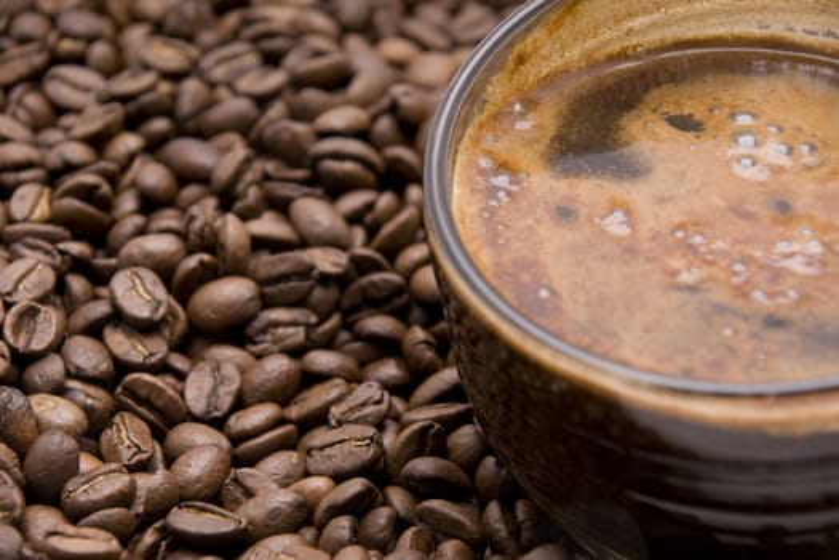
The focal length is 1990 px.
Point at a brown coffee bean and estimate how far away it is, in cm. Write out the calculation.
Pixel: (205, 525)
Edge pixels: (167, 519), (246, 532)
Apparent size = √((246 − 167)² + (532 − 519)²) = 80 px
Real size ≈ 1.1 cm
Depth = focal length × real size / apparent size = 1990 × 1.1 / 80 = 27.4 cm
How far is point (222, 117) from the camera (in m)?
0.343
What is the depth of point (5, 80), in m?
0.347
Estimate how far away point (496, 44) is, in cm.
27.7
